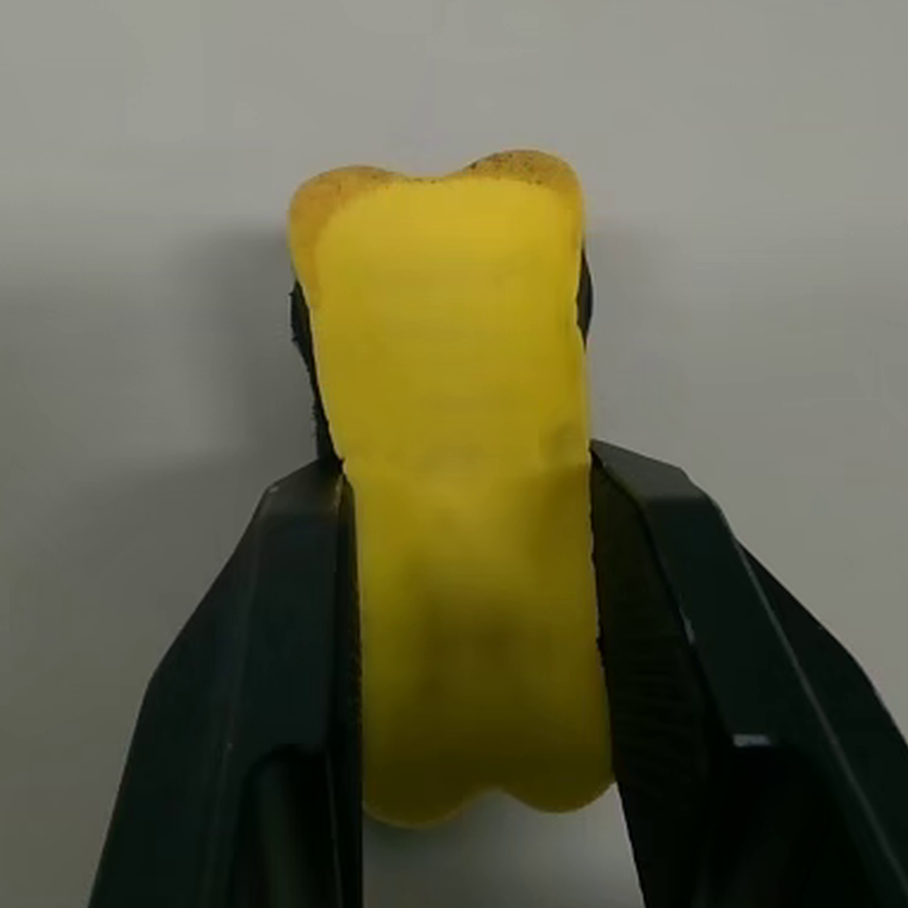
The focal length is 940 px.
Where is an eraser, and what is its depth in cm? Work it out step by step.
Location: (458, 427)
Edge pixels: (431, 176), (489, 788)
Apparent size = √((489 − 431)² + (788 − 176)²) = 615 px
True size ≈ 6.3 cm
Distance = focal length × true size / apparent size = 940 × 6.3 / 615 = 9.6 cm
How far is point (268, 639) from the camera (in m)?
0.068
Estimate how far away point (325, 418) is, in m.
0.100
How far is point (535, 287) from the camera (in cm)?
9.8
